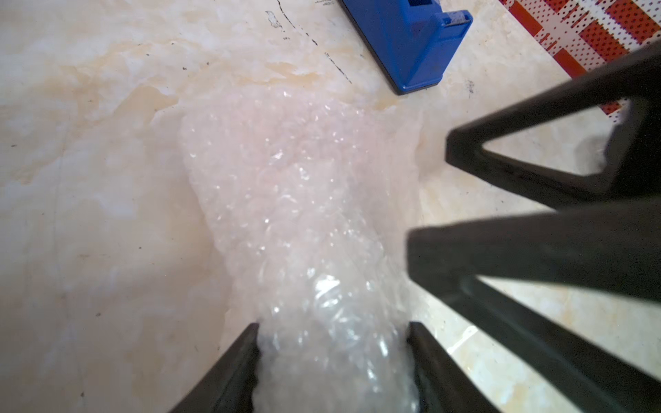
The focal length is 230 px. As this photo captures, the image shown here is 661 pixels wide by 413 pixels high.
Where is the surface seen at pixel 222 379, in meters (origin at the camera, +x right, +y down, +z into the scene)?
(-0.032, 0.047, 0.066)

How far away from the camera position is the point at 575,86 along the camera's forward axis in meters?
0.083

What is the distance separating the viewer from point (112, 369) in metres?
0.121

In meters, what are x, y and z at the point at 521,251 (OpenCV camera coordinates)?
(0.038, 0.009, 0.047)

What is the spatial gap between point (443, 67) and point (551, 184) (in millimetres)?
181

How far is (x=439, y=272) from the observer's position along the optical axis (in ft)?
0.207

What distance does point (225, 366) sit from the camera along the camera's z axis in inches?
2.80

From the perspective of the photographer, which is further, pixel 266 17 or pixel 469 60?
pixel 469 60

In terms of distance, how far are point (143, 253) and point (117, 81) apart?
0.125m

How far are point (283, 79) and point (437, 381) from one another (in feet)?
0.736

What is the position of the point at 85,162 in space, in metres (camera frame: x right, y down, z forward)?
(-0.159, -0.025, 0.149)

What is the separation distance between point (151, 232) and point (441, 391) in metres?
0.168

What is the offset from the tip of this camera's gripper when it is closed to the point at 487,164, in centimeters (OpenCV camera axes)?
(7.3, -6.8, 1.4)

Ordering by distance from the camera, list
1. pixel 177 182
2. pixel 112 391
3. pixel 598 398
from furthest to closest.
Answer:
1. pixel 177 182
2. pixel 112 391
3. pixel 598 398

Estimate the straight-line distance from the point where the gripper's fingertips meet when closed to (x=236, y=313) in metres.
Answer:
0.078

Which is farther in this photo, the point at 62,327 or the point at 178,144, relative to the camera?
the point at 178,144

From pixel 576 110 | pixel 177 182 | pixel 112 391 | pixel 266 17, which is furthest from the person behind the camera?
pixel 266 17

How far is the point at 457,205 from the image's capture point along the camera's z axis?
0.708 feet

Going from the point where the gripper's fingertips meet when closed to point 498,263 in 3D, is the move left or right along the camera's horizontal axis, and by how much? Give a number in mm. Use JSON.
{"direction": "right", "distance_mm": 36}

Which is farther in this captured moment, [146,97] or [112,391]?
[146,97]

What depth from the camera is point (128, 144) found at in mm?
159

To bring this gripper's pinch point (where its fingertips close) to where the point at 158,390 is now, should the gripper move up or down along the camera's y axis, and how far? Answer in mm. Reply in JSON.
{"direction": "down", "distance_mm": 42}

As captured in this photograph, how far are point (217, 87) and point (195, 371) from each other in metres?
0.189

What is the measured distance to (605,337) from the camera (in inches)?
8.29

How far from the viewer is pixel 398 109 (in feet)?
0.777

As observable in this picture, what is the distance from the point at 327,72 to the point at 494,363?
27.2 centimetres

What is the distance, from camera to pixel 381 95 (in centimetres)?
23.7
